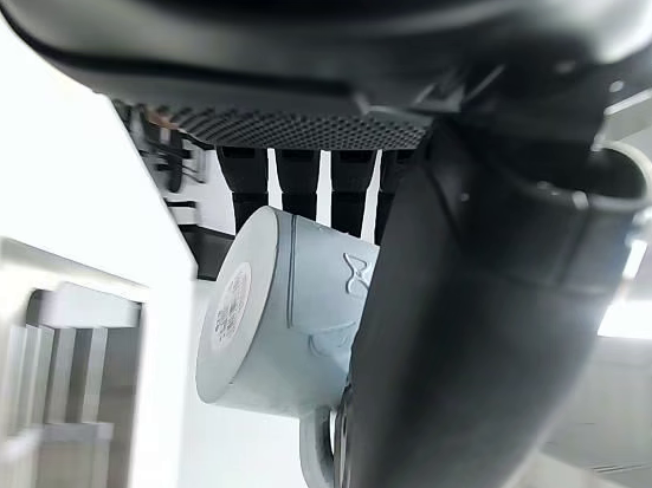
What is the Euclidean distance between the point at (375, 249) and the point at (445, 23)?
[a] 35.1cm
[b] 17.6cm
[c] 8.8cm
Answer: c
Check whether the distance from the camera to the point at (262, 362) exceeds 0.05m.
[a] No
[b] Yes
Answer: b
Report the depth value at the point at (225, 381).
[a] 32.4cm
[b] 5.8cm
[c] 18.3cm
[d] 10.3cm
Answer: d
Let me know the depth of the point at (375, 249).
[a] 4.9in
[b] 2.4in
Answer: a
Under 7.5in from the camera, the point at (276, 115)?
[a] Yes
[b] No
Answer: a
